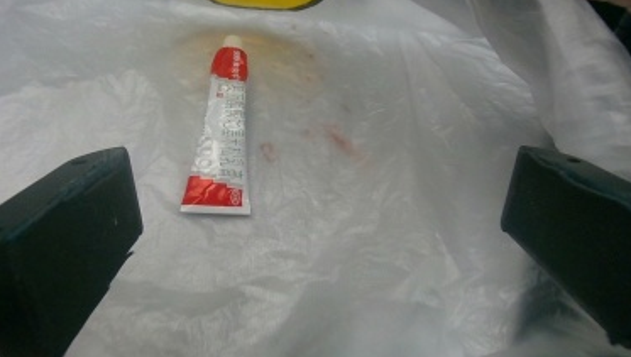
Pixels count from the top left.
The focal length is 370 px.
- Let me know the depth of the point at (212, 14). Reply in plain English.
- The distance between the lens and the point at (212, 14) is 28.2 centimeters.
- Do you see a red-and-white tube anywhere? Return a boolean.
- True
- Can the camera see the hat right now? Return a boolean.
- False
